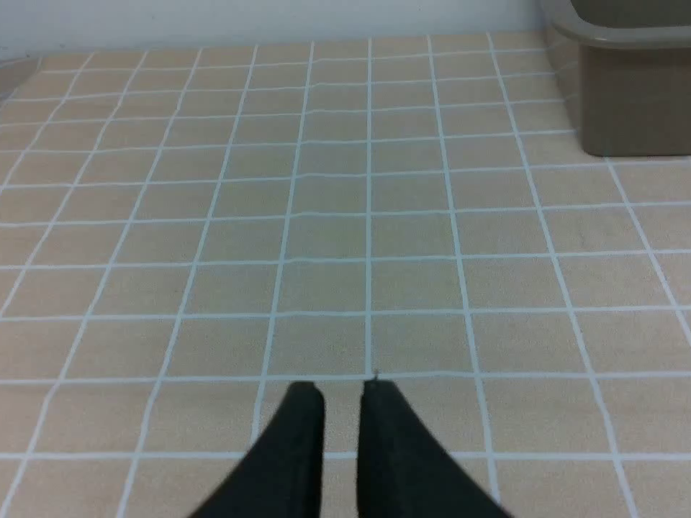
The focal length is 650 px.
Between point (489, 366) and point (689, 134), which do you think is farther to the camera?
point (689, 134)

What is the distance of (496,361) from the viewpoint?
0.319 metres

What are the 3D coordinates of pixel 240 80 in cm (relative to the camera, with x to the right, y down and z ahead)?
(-8.8, -15.0, 54.8)

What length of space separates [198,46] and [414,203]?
0.311 metres

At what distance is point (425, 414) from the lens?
298 mm

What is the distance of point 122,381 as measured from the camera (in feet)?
1.062

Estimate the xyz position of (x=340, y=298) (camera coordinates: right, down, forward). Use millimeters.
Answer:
(-3, 22, 358)

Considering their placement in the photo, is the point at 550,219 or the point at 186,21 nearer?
the point at 550,219

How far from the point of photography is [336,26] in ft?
1.964

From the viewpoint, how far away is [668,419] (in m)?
0.292

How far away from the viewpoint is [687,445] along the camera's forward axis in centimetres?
28.2

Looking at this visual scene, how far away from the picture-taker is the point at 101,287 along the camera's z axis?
375 mm

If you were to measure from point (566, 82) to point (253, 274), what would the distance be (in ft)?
0.840

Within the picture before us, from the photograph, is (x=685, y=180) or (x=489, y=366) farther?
(x=685, y=180)

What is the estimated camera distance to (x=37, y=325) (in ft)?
1.165

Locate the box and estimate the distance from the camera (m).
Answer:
(676,101), 0.379 m

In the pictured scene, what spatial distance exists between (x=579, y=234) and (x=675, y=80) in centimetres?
9.7

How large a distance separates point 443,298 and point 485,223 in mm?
70
